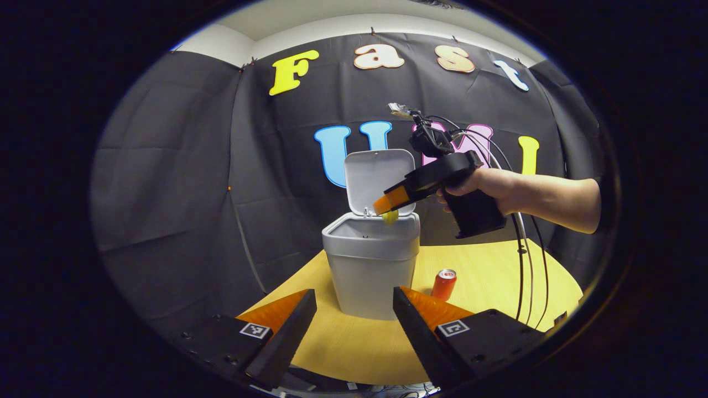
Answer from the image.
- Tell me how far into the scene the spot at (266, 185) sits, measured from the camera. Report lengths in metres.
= 0.805
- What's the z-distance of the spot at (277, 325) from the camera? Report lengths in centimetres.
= 7.4
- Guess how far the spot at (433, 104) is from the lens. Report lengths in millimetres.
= 566
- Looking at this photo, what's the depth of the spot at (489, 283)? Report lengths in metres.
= 0.433
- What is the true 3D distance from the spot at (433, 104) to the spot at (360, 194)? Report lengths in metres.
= 0.532
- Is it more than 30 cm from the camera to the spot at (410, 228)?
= yes
